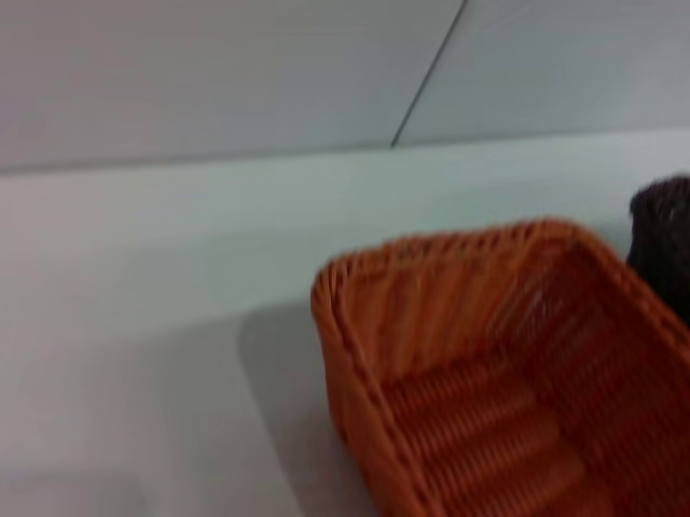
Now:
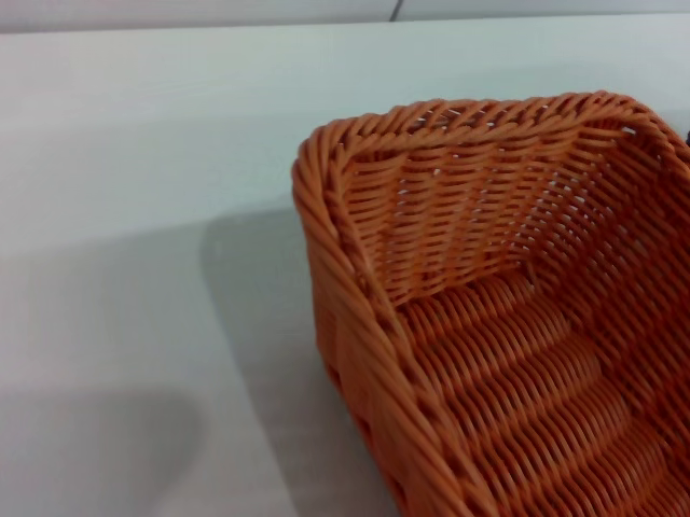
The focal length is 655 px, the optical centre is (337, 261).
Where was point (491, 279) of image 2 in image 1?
[470, 357]
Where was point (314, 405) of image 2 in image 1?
[322, 461]
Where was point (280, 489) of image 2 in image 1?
out of view
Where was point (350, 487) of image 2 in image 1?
out of view
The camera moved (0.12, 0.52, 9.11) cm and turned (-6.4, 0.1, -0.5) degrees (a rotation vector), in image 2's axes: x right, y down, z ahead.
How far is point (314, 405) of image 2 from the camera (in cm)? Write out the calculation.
In image 1: (322, 461)
Lens distortion: small
Without the rotation = (322, 461) rotated by (6.4, -0.1, 0.5) degrees = (320, 383)
Shift in y = 383 - 405 = -22 px
Pixels from centre = 383 - 261 = 122 px
Depth = (focal length × move down - pixels from centre × move ahead) / shift = (655 × 0.52 - 122 × 9.11) / (-22) = (340.6 - 1111.42) / (-22) = -770.82 / (-22) = 35.0 cm
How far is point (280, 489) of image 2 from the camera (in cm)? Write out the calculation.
In image 1: out of view, so can't triangulate
Depth ≈ 32.0 cm
